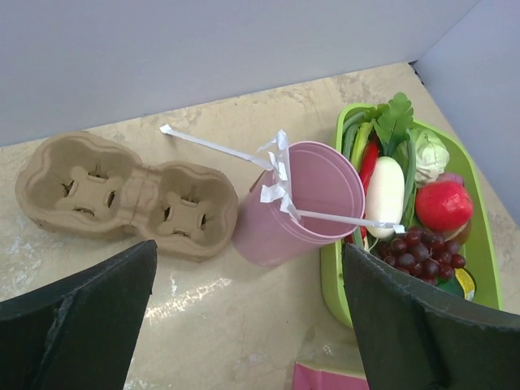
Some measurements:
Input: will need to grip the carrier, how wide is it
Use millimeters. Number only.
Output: 91
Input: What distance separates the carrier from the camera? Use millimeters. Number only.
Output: 329
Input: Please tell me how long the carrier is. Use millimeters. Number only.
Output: 215
